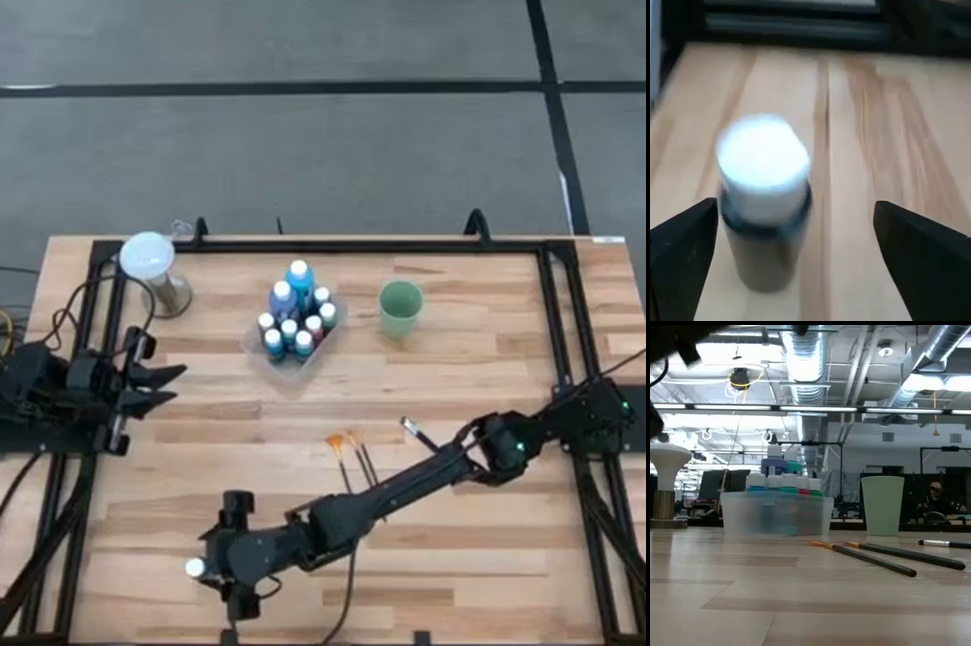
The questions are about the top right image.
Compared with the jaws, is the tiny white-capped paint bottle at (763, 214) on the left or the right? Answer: Left.
